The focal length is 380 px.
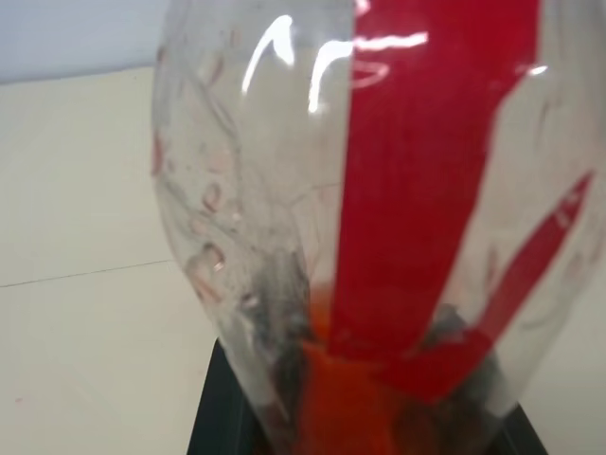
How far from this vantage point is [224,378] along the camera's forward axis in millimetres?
65

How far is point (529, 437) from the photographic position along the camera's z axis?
6.3 centimetres

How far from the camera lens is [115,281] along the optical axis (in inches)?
7.32

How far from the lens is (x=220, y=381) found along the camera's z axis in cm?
6.5

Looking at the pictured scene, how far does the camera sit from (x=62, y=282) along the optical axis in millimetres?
191

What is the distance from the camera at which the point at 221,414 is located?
2.35 inches

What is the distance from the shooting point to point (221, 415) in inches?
2.35
